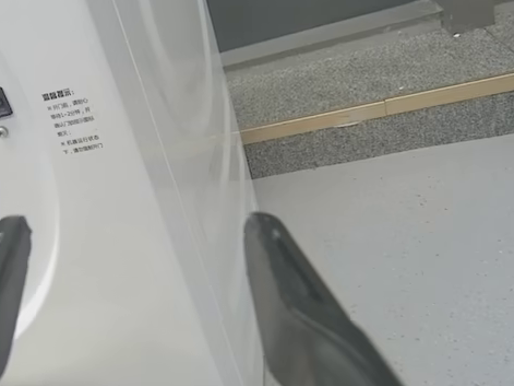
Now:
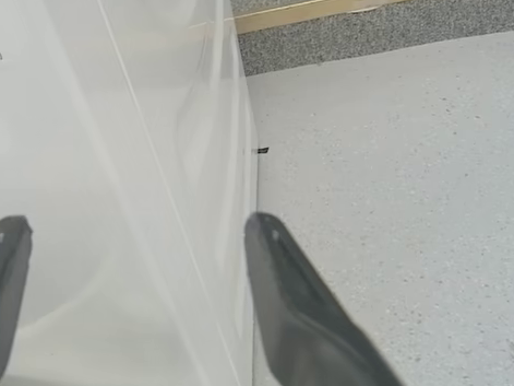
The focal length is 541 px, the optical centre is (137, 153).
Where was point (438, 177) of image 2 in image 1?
[415, 258]
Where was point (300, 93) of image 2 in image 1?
[300, 193]
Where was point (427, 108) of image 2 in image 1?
[405, 203]
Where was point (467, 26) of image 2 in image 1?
[436, 136]
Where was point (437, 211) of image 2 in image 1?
[414, 285]
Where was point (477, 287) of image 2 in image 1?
[448, 343]
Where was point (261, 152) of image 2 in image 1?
hidden
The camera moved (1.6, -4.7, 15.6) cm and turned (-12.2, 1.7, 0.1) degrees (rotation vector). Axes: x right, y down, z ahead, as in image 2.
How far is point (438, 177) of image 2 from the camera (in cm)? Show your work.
In image 1: (415, 258)
Lens distortion: small
With the camera's turn undone = (415, 258) rotated by (12.2, -1.7, -0.1) degrees = (390, 140)
Parallax in x = 390 − 438 = -48 px
Pixels from centre = 390 − 137 = 253 px
Depth = (focal length × move right − pixels from centre × move ahead) / parallax = (541 × 1.6 − 253 × 15.6) / (-48) = (865.6 − 3946.8) / (-48) = -3081.2 / (-48) = 64.2 cm
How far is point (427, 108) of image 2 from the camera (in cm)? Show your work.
In image 1: (405, 203)
Lens distortion: small
With the camera's turn undone = (405, 203) rotated by (12.2, -1.7, -0.1) degrees = (386, 87)
Parallax in x = 386 − 427 = -41 px
Pixels from centre = 386 − 137 = 249 px
Depth = (focal length × move right − pixels from centre × move ahead) / parallax = (541 × 1.6 − 249 × 15.6) / (-41) = (865.6 − 3884.4) / (-41) = -3018.8 / (-41) = 73.6 cm
